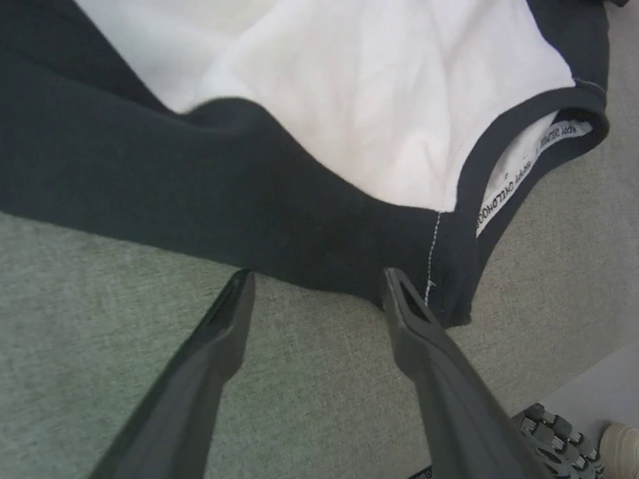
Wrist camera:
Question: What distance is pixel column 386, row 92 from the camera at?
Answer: about 140 mm

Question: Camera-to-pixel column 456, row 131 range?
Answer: about 158 mm

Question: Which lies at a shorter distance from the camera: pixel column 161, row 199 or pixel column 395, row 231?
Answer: pixel column 161, row 199

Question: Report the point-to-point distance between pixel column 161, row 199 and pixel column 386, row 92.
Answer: about 101 mm

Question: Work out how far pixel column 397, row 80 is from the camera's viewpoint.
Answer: about 141 mm

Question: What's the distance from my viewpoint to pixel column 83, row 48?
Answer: about 98 mm

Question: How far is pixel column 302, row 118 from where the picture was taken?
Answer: about 123 mm

